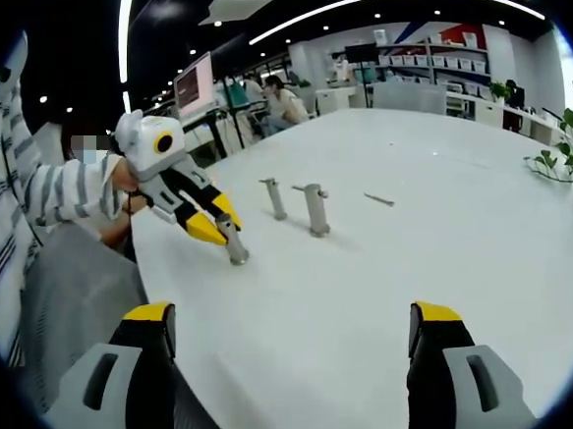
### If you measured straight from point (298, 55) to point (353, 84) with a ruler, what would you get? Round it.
2.3 meters

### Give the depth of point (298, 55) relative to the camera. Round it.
4.5 meters

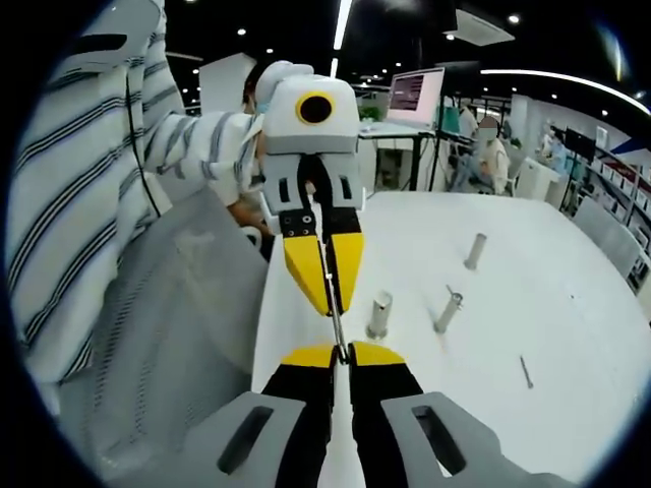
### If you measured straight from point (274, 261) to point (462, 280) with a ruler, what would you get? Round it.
0.3 meters

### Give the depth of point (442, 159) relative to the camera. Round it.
1.8 meters

